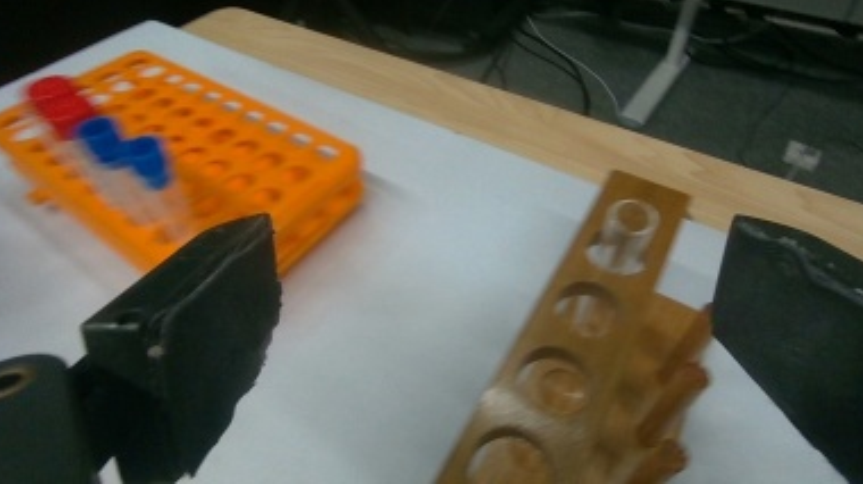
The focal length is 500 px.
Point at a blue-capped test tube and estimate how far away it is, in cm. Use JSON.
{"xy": [162, 198], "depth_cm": 21.4}
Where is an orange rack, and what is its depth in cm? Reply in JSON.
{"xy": [260, 164], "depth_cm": 29.4}
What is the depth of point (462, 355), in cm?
25.3
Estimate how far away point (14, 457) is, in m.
0.044
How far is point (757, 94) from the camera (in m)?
1.468
